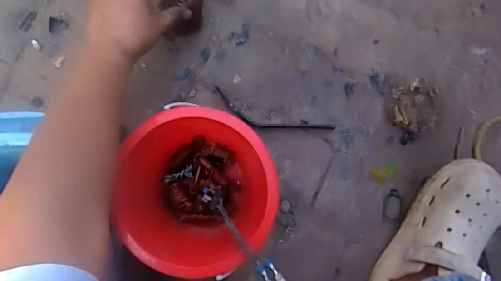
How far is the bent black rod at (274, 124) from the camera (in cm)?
53.3
